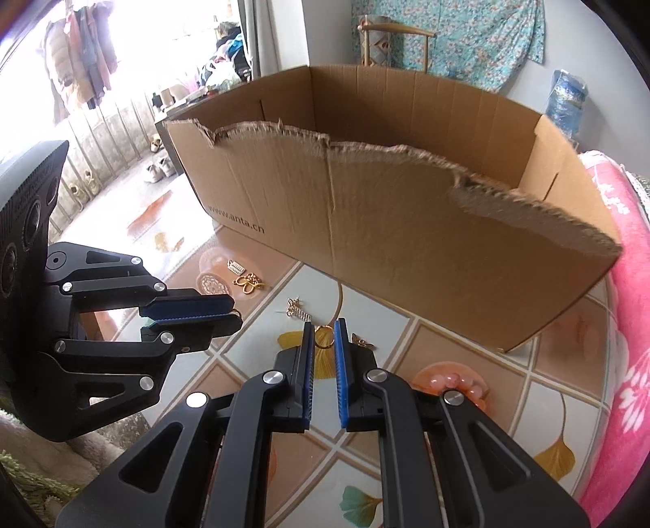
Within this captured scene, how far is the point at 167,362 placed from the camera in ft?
0.33

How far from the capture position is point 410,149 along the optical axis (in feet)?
0.27

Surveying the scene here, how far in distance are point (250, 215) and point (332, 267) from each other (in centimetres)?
7.5

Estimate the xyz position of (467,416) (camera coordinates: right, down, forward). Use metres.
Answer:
(0.043, 0.044, 0.056)

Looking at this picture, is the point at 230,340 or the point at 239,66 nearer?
the point at 230,340

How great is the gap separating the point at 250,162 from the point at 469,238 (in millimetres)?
124

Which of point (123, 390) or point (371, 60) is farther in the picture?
point (371, 60)

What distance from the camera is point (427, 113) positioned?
9.12 inches

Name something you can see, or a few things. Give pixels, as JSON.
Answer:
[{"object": "thicker gold ring", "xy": [323, 337]}, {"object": "pink blanket", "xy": [626, 284]}]

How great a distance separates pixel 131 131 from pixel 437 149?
8.049 ft

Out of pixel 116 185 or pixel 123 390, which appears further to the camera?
pixel 116 185

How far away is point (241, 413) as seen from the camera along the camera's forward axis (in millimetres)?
63

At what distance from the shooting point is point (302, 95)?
274 millimetres

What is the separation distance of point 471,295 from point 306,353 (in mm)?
91

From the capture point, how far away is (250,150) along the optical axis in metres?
0.12

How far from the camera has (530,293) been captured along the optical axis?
0.09 m

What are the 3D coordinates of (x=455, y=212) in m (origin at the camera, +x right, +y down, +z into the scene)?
(0.054, -0.023, 0.089)

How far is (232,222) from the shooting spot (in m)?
0.22
